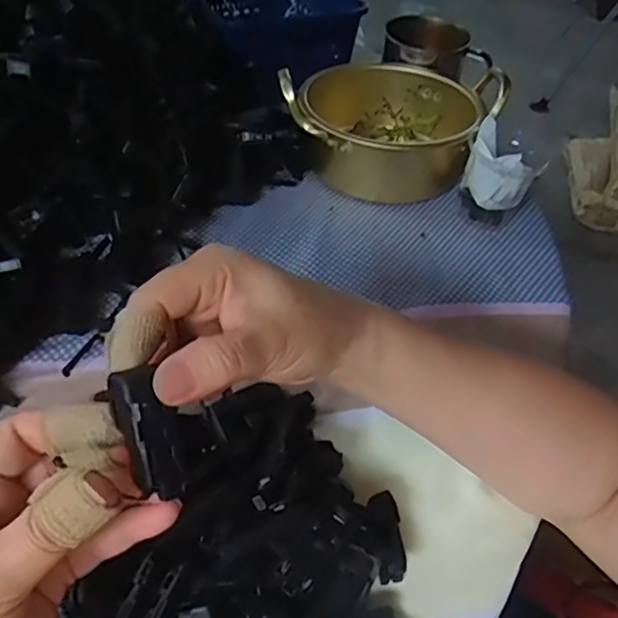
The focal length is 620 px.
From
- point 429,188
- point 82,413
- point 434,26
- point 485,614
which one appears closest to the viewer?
point 82,413

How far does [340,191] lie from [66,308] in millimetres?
278

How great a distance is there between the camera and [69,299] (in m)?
0.461

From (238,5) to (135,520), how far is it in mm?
793

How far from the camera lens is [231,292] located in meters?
0.252

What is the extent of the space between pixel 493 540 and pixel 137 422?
24.6 centimetres

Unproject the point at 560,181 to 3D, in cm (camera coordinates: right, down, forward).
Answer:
(89.0, -45.1, 218.1)

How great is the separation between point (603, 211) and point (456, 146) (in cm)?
174.2

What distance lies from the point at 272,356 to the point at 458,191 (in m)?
0.397

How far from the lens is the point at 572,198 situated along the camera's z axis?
2130 millimetres

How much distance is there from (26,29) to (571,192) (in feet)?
6.445

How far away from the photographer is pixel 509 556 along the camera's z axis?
0.360 metres

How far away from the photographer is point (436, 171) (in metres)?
0.585

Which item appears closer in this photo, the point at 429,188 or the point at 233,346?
the point at 233,346

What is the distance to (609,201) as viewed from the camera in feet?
6.677

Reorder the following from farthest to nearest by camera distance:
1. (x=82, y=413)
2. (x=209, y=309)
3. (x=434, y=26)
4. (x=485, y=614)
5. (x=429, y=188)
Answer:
(x=434, y=26), (x=429, y=188), (x=485, y=614), (x=209, y=309), (x=82, y=413)

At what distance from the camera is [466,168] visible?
1.823 ft

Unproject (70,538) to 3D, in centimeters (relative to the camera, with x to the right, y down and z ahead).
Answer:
(-7.7, 7.4, 19.9)

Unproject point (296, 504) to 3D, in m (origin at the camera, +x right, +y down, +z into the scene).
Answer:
(-0.006, 0.093, 0.295)

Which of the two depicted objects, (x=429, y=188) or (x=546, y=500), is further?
(x=429, y=188)

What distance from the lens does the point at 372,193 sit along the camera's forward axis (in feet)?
1.937

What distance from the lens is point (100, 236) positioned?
48.9 cm

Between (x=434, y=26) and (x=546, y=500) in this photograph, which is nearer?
(x=546, y=500)
